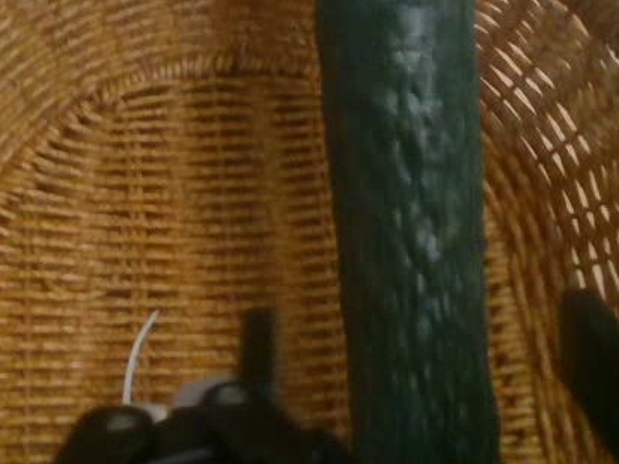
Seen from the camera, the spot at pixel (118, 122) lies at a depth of 28.9 centimetres.
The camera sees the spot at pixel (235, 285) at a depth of 27.3 centimetres.
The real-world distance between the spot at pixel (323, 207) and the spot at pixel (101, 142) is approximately 7.4 centimetres.
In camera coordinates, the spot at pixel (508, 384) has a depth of 26.7 centimetres.
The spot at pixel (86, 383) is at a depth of 26.5 centimetres.
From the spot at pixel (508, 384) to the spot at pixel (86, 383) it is 12.1 centimetres.
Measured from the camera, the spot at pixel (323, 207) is 28.1 centimetres away.
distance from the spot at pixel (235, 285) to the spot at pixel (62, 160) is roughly 7.0 centimetres
